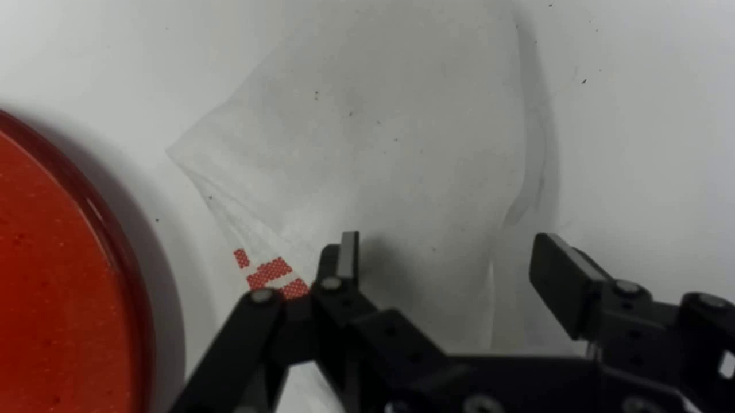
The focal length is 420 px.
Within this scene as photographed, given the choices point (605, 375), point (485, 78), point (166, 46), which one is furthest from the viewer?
point (166, 46)

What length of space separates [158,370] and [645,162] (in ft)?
0.882

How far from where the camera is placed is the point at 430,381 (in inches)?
3.14

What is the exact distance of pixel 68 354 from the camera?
20.5cm

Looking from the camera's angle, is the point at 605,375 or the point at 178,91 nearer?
the point at 605,375

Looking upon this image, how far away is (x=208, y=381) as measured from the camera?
0.084m

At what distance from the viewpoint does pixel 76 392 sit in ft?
0.659

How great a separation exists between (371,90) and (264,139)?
0.054 metres

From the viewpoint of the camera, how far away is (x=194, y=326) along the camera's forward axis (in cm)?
22.1

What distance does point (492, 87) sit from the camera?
191 mm

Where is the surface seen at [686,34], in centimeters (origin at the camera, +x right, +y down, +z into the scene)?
(15.0, -8.2, 20.0)

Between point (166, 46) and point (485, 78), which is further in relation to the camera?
point (166, 46)

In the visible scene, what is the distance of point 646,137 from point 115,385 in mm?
275

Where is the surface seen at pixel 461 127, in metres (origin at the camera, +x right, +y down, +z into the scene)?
(0.042, -0.037, 0.191)

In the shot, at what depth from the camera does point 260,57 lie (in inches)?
8.22

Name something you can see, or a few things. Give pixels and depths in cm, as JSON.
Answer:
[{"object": "red plate", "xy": [64, 287], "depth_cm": 19.9}, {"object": "towel", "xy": [396, 126], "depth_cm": 19.2}]

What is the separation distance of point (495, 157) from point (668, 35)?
4.05 inches

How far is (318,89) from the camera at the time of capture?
0.194 meters
